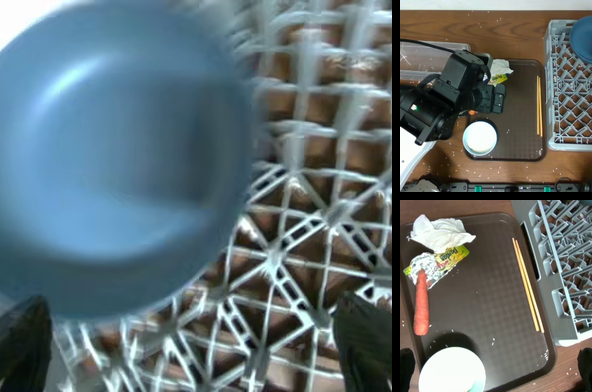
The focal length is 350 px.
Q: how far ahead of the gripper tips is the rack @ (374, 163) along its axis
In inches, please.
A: 7.9
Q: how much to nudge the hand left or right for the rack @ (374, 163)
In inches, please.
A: right 5.7
